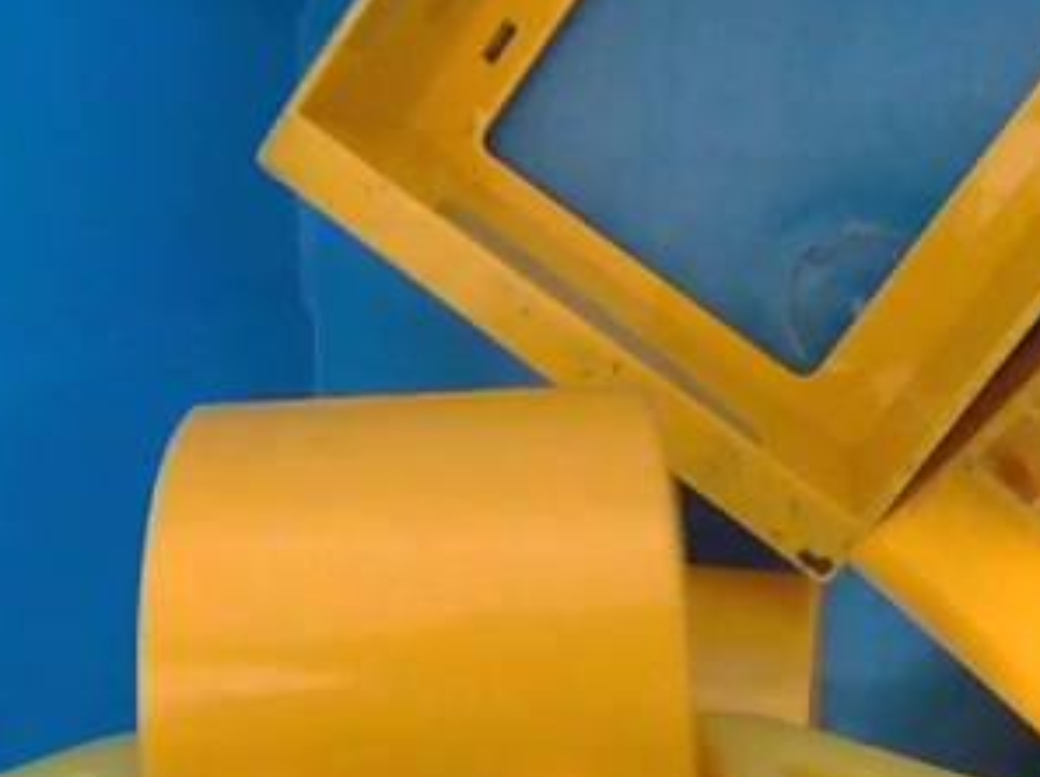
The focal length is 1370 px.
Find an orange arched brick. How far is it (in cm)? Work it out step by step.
Pixel: (400, 621)
Opposite edges: (142, 770), (699, 746)
Span in the image = sqrt((699 - 142)**2 + (770 - 746)**2) = 558 px
Physical span ~ 3.1 cm
Depth = focal length * physical span / span in the image = 1370 * 3.1 / 558 = 7.6 cm
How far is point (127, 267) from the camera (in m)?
0.14
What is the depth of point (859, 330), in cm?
14.2
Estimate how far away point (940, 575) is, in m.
0.12
